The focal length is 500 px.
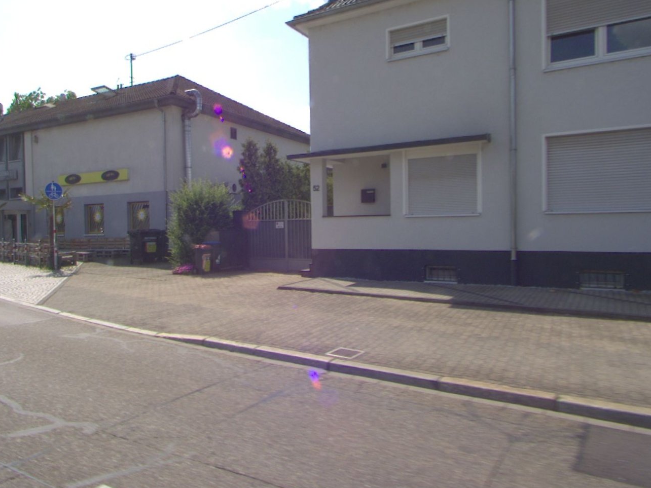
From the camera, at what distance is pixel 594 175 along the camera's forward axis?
1085 cm

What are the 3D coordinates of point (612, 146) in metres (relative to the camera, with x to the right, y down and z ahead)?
(5.66, -1.88, 10.71)

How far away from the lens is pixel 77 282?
43.9ft

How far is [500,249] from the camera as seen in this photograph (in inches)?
456

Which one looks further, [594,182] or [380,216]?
[380,216]

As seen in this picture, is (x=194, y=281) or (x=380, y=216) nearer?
(x=194, y=281)

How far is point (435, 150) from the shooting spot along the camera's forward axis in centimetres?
1211

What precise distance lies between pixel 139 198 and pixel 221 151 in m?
4.78

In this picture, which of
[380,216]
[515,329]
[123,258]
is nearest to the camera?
[515,329]

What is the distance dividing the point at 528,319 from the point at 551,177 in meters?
4.23

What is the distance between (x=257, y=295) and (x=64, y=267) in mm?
9659

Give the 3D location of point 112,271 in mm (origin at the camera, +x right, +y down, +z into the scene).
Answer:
(-7093, 907, 15840)

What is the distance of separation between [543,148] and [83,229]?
21091mm

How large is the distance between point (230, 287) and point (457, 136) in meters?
6.32

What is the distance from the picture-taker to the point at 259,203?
17143mm

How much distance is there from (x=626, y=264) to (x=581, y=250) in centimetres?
79

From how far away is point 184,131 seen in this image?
21.8 m

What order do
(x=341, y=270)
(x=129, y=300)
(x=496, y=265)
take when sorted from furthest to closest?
(x=341, y=270), (x=496, y=265), (x=129, y=300)

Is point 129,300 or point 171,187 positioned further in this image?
point 171,187

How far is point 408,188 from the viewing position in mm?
12417

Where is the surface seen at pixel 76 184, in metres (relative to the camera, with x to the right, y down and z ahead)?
(-12.65, -2.91, 23.91)

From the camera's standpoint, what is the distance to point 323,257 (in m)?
13.5

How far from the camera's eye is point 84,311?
363 inches
